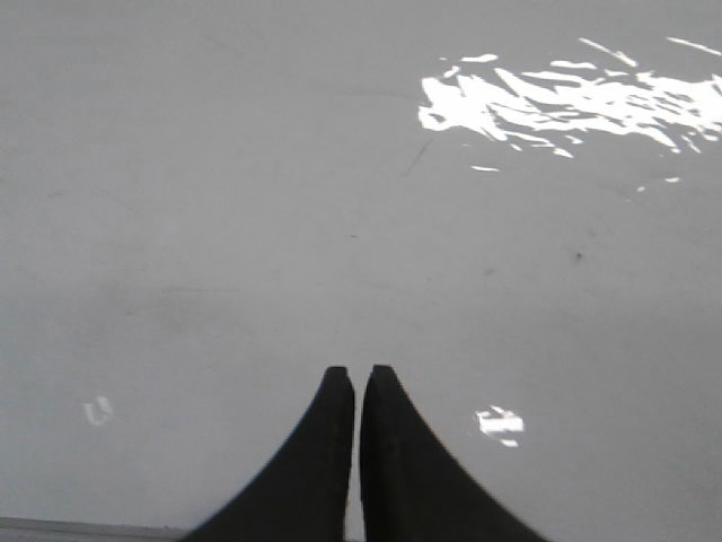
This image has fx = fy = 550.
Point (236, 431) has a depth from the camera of 18.4 centimeters.
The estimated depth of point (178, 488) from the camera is 18.1 centimeters.
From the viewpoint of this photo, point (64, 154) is 20.3 centimeters away.
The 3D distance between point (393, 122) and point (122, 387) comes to 13.1 centimeters.
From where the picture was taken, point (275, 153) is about 20.3 centimeters away.
